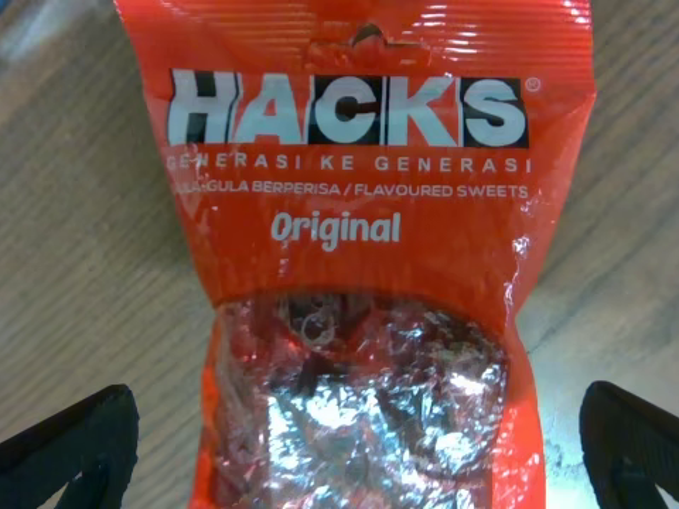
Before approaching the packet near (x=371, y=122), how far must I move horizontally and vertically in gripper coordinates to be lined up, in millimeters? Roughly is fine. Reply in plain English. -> Go 4mm right and 55mm up.
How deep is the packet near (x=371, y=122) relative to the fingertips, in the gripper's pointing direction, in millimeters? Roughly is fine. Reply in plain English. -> Still 35mm.
